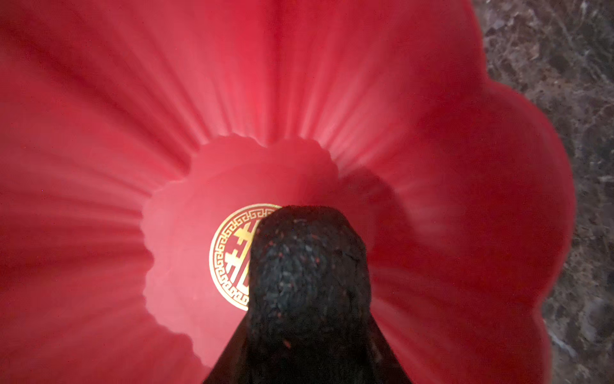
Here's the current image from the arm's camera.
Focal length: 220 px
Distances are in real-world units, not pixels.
As the crow flies, point column 415, row 57 to point column 70, row 267 is 173 millimetres.
As the crow flies, point column 56, row 217 to point column 275, row 129 is 105 millimetres.
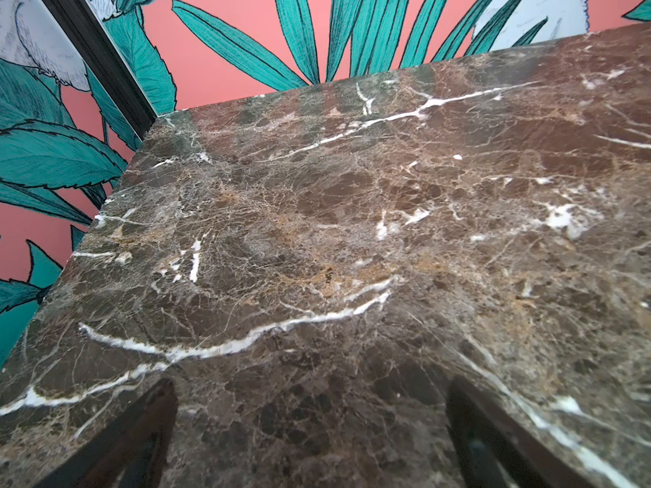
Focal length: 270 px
As the crow flies, point column 405, row 153 to point column 188, row 351 is 227 millimetres.
As the crow flies, point column 285, row 149 to point column 52, row 395 is 252 millimetres.
